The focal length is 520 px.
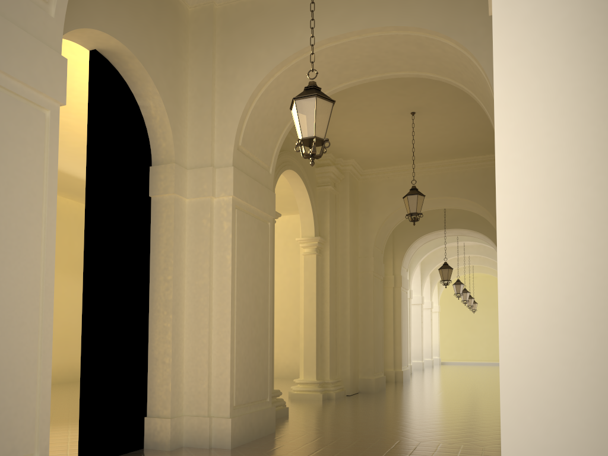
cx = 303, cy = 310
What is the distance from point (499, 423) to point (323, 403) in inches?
171

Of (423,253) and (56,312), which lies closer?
(56,312)

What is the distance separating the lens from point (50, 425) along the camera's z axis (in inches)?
363

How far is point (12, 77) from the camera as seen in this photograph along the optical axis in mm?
4122

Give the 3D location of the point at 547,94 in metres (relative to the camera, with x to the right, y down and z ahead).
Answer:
(0.87, -0.77, 1.85)

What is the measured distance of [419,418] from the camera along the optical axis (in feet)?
33.1

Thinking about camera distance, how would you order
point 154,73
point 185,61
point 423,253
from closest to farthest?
point 154,73 → point 185,61 → point 423,253

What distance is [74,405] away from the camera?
12156 mm

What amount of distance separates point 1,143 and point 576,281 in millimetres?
4162

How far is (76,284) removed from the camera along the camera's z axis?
63.3 ft

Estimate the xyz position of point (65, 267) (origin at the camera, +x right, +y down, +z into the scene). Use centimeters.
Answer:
(-865, -157, 1883)

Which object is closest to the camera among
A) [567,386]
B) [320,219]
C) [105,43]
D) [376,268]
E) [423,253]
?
[567,386]

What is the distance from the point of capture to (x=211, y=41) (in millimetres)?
7634

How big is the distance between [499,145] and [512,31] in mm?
422

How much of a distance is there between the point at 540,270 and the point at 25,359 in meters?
3.93

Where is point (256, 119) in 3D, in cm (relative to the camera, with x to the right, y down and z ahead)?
(-71, -289, 786)

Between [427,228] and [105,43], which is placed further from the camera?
[427,228]

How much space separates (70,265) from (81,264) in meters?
0.55

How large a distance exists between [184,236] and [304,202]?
6.46 metres

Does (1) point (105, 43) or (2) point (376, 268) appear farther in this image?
(2) point (376, 268)

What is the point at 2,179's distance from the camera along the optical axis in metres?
4.04

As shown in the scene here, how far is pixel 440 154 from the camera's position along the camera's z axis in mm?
14132

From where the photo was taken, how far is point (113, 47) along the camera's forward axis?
21.3ft
